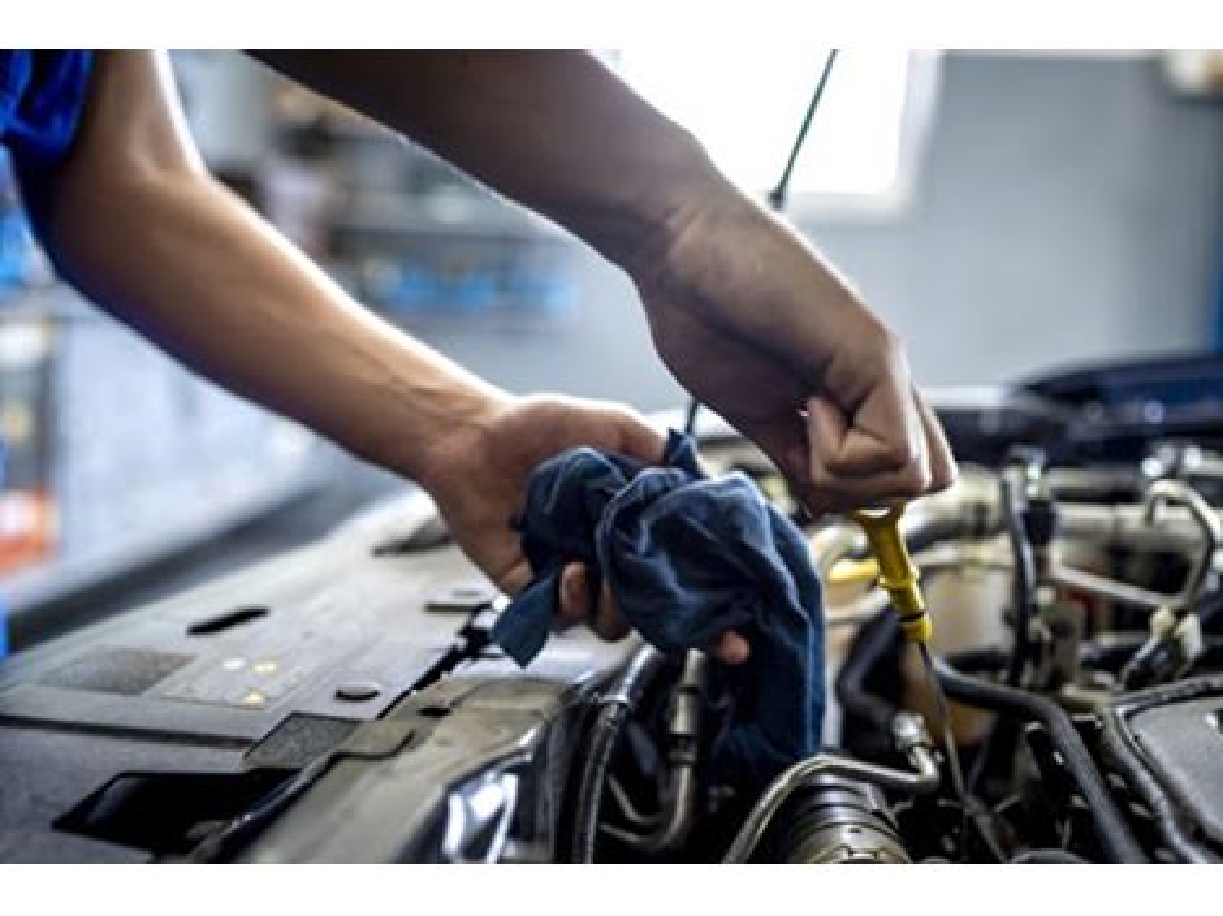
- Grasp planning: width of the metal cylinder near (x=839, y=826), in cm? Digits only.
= 6.4
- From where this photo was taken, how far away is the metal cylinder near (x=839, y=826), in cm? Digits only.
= 97.6
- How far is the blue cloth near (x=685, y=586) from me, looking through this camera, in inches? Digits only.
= 40.3
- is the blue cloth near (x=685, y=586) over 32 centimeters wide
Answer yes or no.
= No.
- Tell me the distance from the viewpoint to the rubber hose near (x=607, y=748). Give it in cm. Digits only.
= 99.2
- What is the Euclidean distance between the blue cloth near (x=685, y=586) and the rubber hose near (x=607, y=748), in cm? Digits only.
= 10.1
